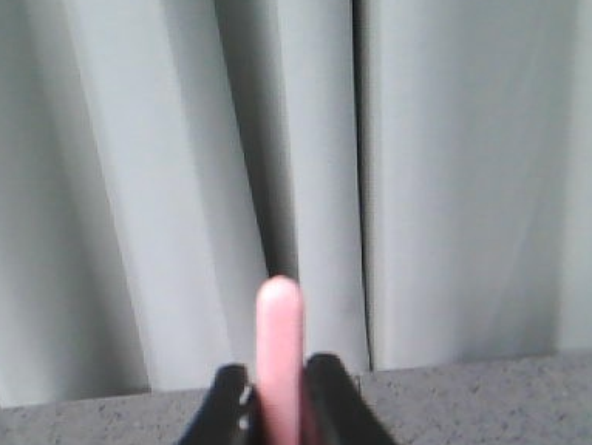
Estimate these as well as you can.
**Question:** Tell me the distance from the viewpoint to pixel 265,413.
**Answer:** ~3.9 inches

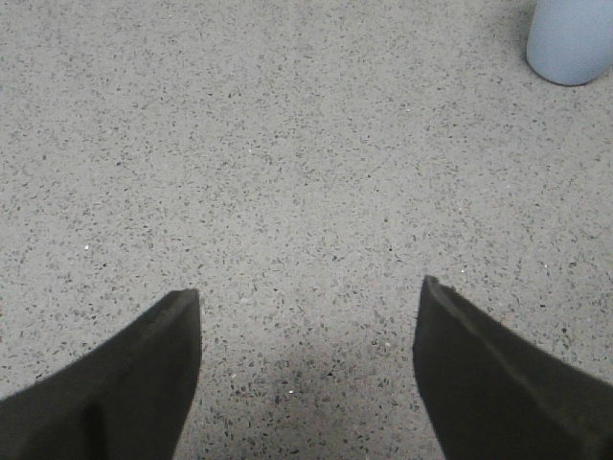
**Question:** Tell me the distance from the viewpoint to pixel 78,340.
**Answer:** ~9.8 inches

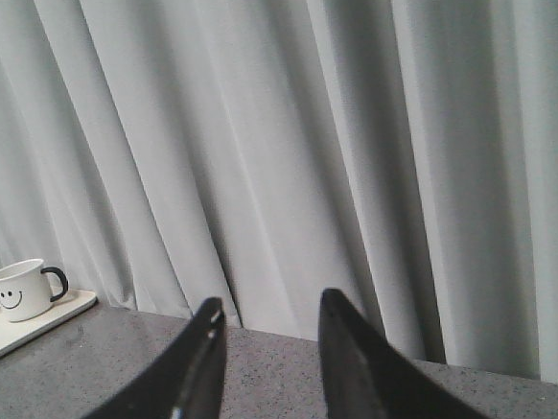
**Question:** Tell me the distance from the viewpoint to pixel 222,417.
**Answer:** ~19.2 inches

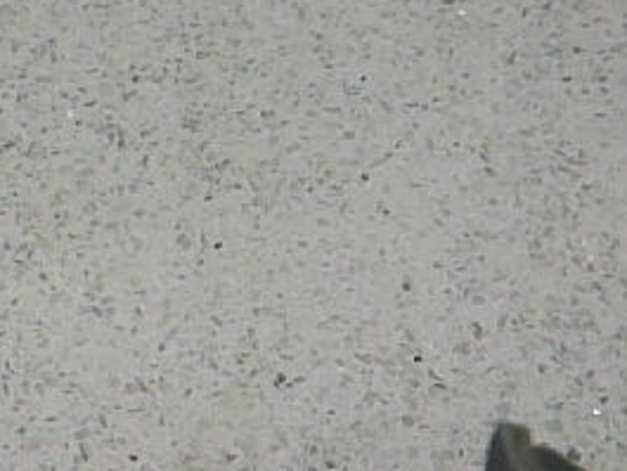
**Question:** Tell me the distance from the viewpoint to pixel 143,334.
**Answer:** ~10.9 inches

